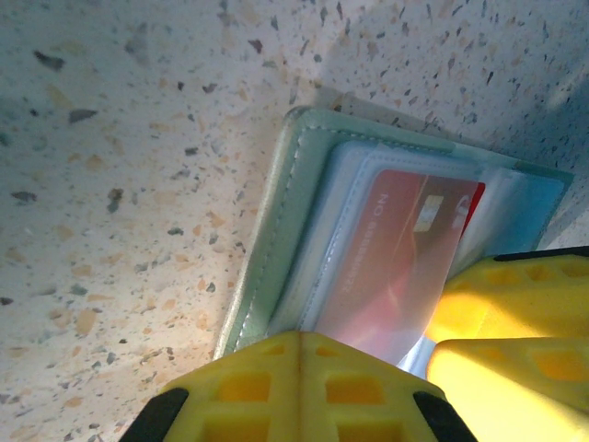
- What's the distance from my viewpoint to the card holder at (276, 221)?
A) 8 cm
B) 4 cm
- A) 8 cm
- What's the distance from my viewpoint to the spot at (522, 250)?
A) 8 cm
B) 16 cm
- B) 16 cm
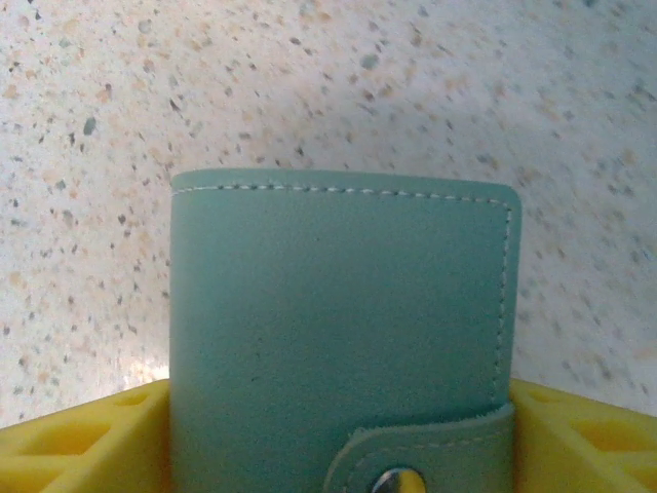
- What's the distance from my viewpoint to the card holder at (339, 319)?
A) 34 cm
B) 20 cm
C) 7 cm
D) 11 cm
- C) 7 cm
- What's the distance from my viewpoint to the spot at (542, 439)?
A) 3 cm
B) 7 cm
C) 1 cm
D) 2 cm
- B) 7 cm
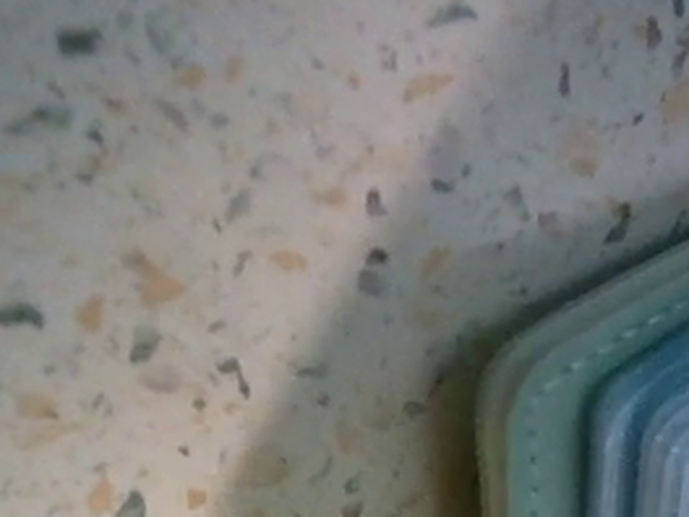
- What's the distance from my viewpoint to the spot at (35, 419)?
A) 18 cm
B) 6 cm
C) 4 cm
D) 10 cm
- B) 6 cm
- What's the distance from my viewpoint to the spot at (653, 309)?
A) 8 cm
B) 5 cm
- A) 8 cm
